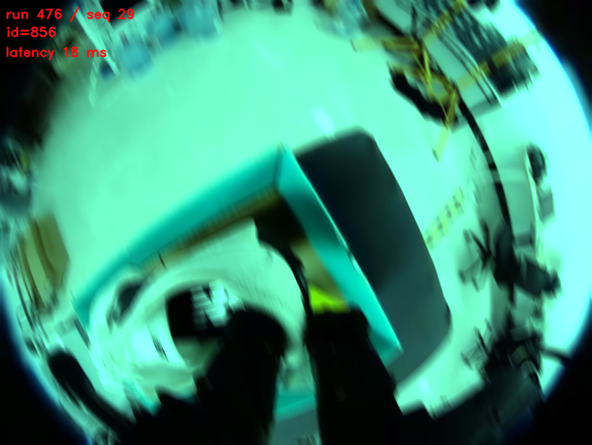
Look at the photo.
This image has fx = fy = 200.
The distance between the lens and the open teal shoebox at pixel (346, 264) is 206 mm.
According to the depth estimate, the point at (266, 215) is 323 mm from the camera.
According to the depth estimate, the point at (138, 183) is 981 mm from the camera.
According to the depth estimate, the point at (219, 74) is 1103 mm from the camera.
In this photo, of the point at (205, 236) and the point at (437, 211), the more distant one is the point at (437, 211).
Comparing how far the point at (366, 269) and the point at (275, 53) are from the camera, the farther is the point at (275, 53).
